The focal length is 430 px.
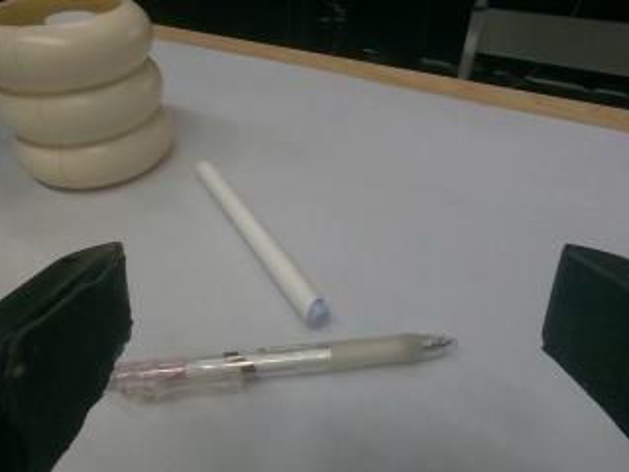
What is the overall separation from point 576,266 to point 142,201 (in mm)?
243

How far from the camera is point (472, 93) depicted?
0.436 m

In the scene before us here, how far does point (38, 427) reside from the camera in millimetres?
60

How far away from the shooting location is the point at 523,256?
0.232m

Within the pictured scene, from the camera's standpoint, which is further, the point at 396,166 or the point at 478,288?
the point at 396,166

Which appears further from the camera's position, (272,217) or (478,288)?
(272,217)

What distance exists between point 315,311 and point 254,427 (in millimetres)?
54

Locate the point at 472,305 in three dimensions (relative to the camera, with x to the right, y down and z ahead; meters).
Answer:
(0.075, 0.033, 0.206)

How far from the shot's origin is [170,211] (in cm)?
25.6

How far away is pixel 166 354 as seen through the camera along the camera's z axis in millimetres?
182

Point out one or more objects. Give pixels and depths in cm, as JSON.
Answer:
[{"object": "pen", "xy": [289, 360], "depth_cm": 17.2}]

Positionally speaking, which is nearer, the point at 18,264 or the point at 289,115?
the point at 18,264

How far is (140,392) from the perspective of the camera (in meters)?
0.165

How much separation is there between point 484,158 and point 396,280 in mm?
140

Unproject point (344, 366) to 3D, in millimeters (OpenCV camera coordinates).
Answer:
(12, 53, 175)

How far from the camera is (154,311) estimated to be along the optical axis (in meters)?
0.199

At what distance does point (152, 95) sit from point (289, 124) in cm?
11.3

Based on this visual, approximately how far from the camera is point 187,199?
10.46 inches
